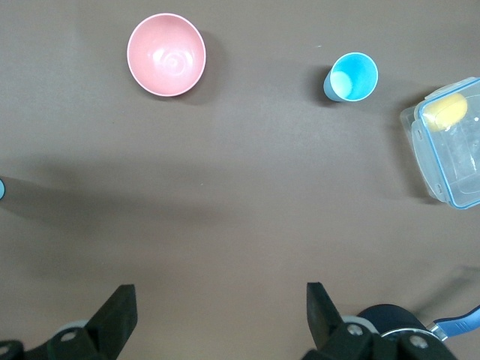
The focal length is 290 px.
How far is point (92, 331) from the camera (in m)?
0.112
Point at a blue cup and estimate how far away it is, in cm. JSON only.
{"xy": [352, 78], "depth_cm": 53.4}
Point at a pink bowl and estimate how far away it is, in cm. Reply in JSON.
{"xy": [166, 50], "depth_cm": 53.1}
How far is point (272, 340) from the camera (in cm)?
63.0
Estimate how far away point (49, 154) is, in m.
0.572
